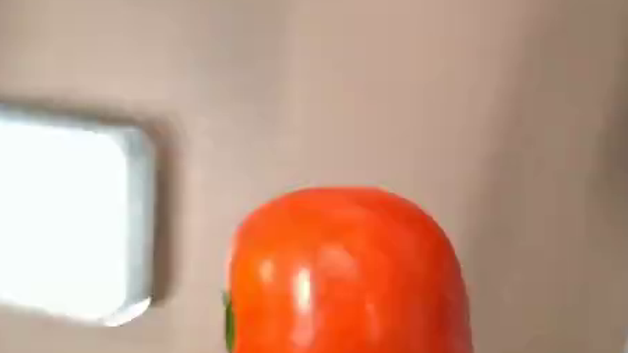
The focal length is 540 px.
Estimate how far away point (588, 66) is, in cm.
33.4
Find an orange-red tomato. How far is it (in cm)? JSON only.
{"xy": [352, 352], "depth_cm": 11.8}
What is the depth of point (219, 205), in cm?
39.8
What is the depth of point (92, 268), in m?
0.39
